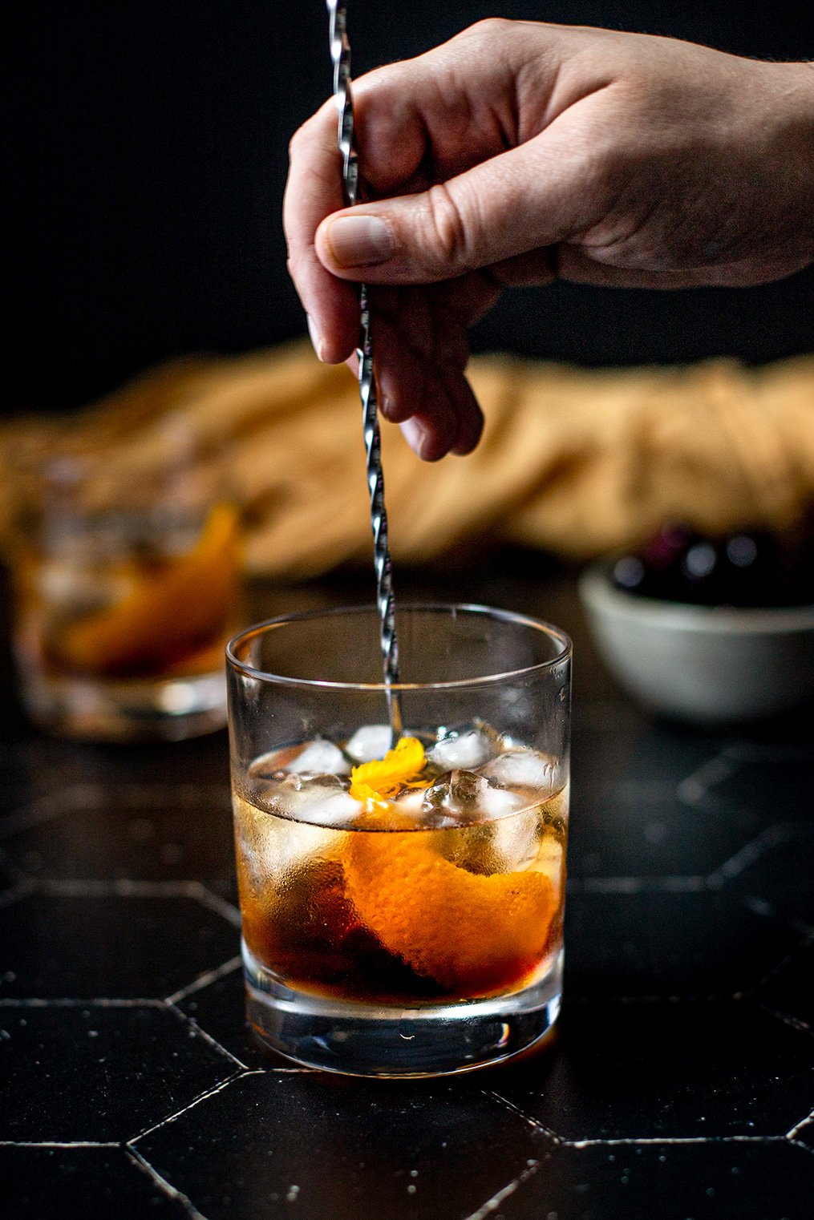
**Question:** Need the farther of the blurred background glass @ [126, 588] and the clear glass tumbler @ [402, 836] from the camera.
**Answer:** The blurred background glass.

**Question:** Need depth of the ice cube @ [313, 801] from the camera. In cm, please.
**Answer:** About 44.1cm.

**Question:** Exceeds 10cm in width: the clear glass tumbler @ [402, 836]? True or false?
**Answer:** False.

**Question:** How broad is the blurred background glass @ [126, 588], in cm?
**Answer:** About 8.0cm.

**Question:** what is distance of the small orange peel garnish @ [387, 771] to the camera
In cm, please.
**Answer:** About 44.2cm.

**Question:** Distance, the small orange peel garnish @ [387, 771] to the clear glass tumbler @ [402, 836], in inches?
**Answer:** About 0.8in.

